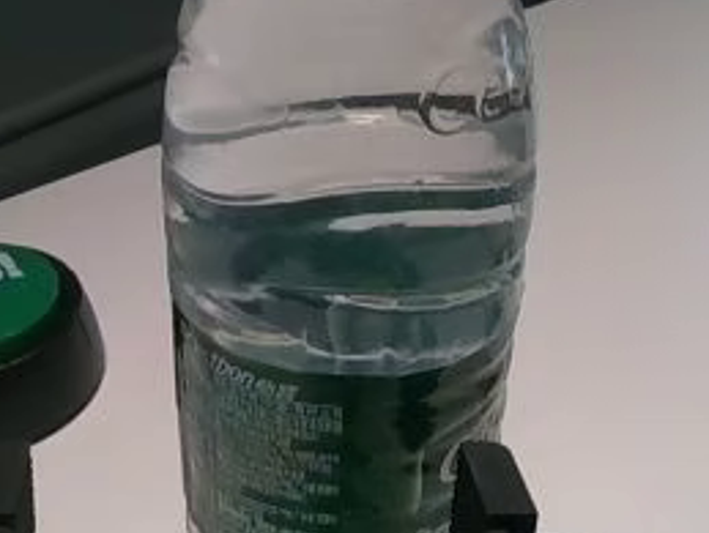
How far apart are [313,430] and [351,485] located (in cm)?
1.3

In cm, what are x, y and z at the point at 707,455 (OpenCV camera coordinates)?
(10.1, 5.4, 33.4)

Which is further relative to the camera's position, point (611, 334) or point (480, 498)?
point (611, 334)

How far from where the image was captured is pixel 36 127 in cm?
80.8

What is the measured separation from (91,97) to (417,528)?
0.701m

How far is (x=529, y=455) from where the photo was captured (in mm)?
329

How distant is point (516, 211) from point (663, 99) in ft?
1.289

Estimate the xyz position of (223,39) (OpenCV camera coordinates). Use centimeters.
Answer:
(-2.0, -3.5, 16.4)

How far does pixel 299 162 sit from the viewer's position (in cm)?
16.3

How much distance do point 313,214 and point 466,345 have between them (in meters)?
0.037

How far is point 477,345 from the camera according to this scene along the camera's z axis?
18.6 cm

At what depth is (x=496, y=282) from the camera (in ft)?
0.597

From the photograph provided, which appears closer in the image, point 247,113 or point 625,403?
point 247,113

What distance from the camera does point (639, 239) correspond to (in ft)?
1.424

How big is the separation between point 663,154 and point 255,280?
0.362 m

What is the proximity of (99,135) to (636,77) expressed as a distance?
0.451 metres

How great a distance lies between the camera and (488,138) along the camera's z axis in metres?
0.168

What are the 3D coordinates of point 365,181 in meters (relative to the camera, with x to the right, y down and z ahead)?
(0.001, -0.013, 0.164)

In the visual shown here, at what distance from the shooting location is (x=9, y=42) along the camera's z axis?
76.4 centimetres

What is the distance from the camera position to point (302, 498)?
7.58 inches
